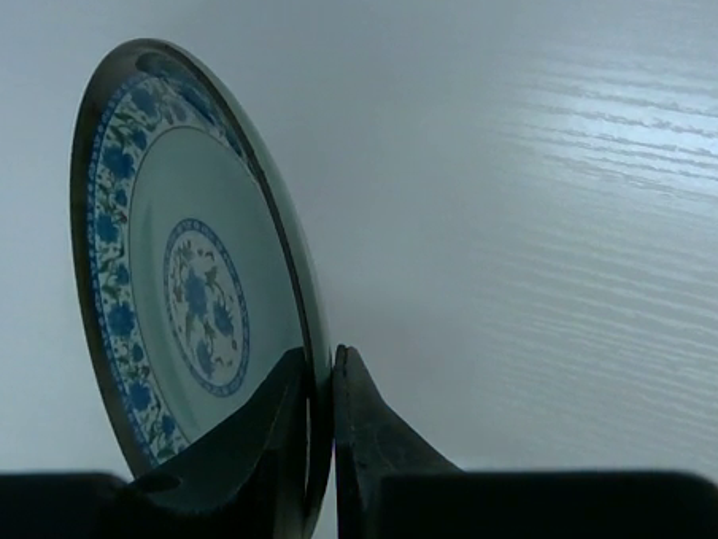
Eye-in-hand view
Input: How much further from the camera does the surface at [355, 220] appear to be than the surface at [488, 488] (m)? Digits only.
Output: 0.170
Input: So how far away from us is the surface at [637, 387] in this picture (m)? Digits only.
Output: 0.189
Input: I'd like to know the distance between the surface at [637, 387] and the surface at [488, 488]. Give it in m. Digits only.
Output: 0.174
